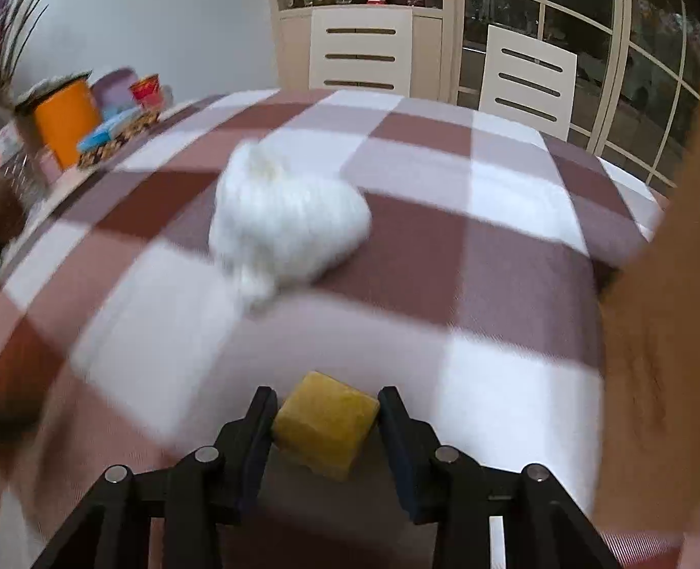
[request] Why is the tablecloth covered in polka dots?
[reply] The tablecloth doesn't have polka dots; it has a checked pattern.
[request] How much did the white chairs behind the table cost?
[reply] I can't tell what the chairs cost from a photo.
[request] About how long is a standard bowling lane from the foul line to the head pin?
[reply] It's 60 feet, or about 18.3 metres.
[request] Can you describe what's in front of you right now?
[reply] I'm looking across a table covered with a checked cloth, with a small yellow block between my black gripper fingers and a white, lumpy object further back. Behind the table are two white chairs with slotted backs and a paned window or glass door. Some colourful items are off to the left, and a blurry brown shape fills part of the right side.
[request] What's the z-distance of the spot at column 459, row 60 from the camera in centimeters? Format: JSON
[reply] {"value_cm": 92.8}
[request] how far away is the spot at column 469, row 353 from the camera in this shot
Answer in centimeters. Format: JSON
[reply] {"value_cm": 14.2}
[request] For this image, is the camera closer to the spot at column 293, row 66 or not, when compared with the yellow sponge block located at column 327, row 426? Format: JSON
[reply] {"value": false}
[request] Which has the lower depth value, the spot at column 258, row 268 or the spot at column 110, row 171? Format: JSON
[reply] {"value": "spot at column 258, row 268"}
